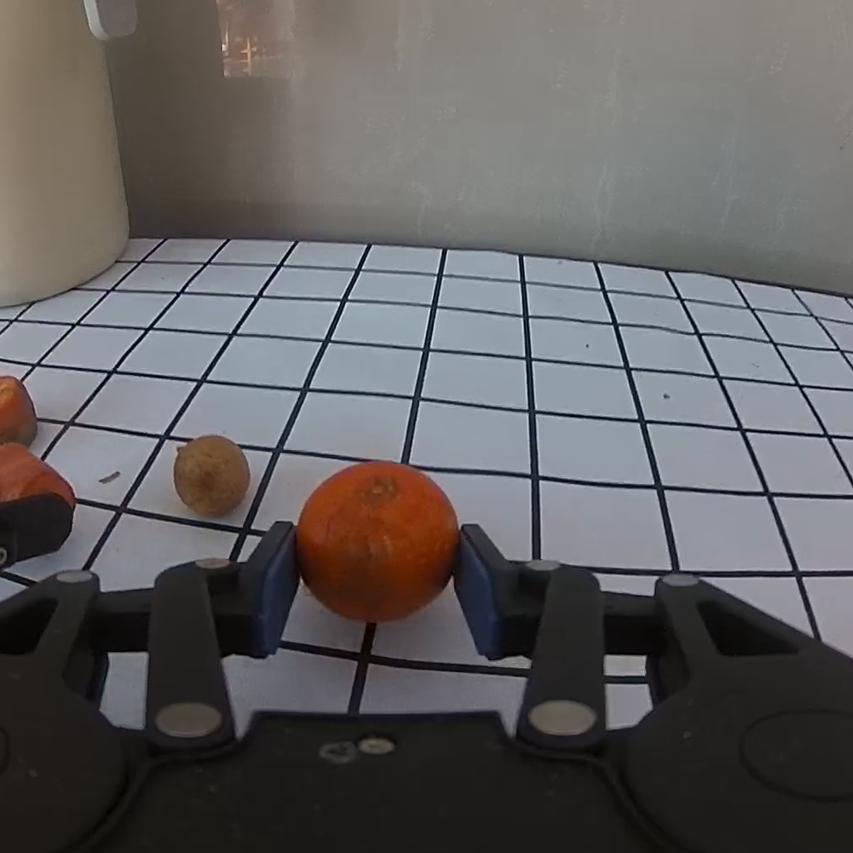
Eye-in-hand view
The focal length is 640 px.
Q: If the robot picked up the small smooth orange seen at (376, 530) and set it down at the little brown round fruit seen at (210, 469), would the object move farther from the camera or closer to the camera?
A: farther
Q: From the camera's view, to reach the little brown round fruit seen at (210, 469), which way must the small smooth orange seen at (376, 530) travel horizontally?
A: left
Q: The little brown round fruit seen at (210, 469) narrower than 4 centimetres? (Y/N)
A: Y.
